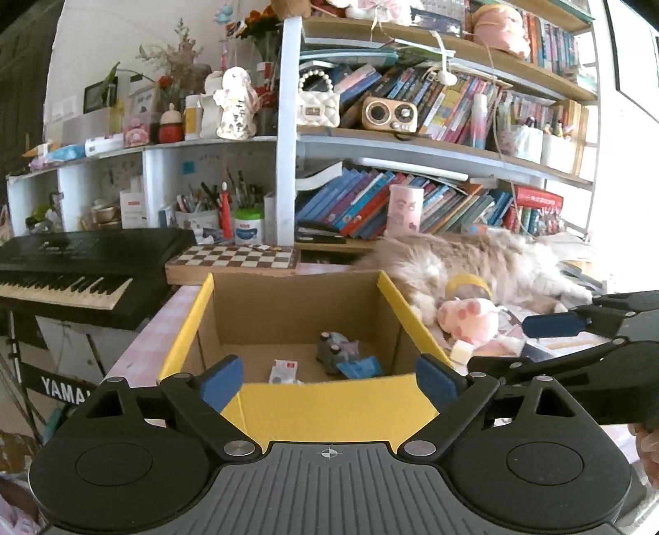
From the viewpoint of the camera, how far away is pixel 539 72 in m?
0.552

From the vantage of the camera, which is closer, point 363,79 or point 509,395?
point 509,395

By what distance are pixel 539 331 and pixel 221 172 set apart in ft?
3.226

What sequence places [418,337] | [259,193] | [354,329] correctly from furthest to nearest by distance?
1. [259,193]
2. [354,329]
3. [418,337]

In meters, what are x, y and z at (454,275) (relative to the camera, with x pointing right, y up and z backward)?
(0.242, 0.017, -0.575)

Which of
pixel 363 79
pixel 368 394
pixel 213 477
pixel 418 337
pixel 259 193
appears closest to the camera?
pixel 213 477

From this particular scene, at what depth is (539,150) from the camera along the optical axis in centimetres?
63.6

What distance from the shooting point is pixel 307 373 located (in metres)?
0.389

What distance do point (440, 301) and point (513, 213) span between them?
50.2cm

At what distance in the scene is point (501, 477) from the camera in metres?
0.045

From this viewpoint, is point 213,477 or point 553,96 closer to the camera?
point 213,477

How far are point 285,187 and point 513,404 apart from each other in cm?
68.2

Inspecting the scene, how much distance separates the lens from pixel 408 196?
0.705 metres

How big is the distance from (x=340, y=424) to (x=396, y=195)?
600mm

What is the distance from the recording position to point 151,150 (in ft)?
2.298

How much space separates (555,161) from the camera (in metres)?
0.647

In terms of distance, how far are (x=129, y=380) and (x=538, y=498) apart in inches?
17.32

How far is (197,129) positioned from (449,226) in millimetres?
722

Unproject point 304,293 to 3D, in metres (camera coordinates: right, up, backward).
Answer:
(-0.036, -0.013, -0.411)

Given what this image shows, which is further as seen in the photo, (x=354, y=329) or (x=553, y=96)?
(x=553, y=96)

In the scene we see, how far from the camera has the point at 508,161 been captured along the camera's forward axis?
2.187ft

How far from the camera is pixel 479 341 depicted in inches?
17.25

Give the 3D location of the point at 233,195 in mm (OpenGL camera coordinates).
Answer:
(-301, 271, -883)
